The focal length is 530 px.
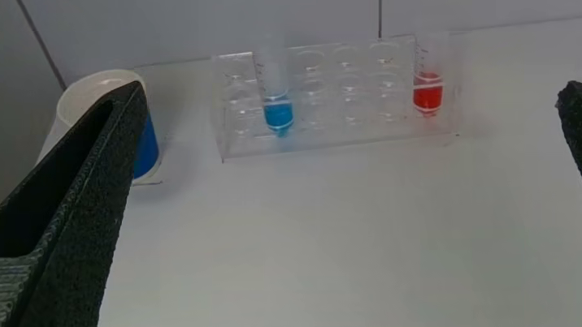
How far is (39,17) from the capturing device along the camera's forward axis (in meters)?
0.611

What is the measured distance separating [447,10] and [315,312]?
0.394 metres

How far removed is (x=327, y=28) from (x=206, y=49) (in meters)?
0.154

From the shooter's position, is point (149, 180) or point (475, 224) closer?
point (475, 224)

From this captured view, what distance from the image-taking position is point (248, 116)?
550 millimetres

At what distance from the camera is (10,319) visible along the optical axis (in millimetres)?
69

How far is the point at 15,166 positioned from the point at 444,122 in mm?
665

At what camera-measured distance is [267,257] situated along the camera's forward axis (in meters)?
0.453

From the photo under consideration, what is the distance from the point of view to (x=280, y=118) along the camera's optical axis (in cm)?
51.8

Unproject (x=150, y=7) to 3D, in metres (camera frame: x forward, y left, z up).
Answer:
(0.602, 0.163, 0.182)

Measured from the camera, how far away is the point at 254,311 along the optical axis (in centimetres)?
42.3

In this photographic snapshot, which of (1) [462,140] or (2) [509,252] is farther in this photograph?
(1) [462,140]

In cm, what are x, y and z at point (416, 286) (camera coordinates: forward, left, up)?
(41.8, -9.9, -9.6)

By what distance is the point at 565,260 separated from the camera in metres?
0.415

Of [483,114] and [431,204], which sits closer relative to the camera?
[431,204]

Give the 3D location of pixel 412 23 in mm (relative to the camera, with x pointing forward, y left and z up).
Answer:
(623, -149, 172)

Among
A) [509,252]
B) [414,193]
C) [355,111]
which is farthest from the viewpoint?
[355,111]

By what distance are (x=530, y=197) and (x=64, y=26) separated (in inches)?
21.38

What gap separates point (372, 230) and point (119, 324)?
0.218 metres

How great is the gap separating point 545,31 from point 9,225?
25.66 inches

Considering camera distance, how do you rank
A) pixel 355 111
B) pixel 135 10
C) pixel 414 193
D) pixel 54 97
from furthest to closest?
pixel 54 97
pixel 135 10
pixel 355 111
pixel 414 193

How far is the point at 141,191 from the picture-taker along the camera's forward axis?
52.2cm

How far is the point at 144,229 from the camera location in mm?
491
